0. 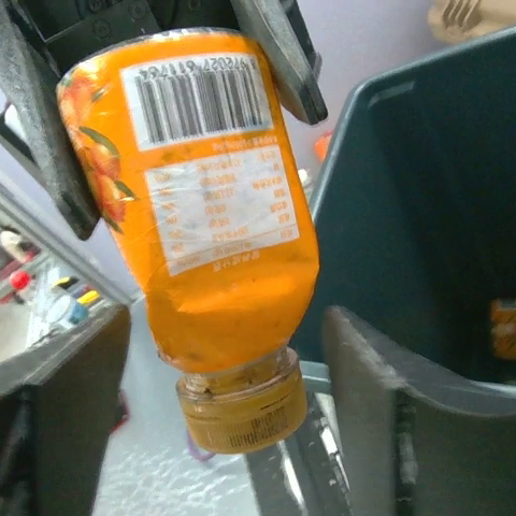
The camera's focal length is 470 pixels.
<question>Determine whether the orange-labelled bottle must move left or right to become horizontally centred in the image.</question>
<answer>right</answer>
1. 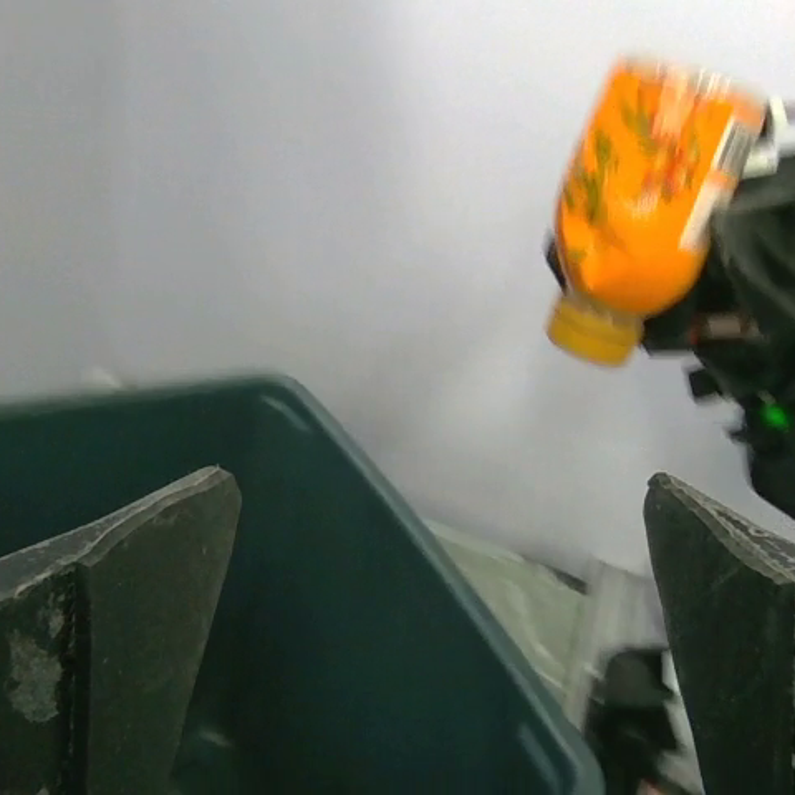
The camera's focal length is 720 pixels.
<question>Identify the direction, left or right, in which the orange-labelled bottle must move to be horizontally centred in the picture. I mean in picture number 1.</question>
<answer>left</answer>
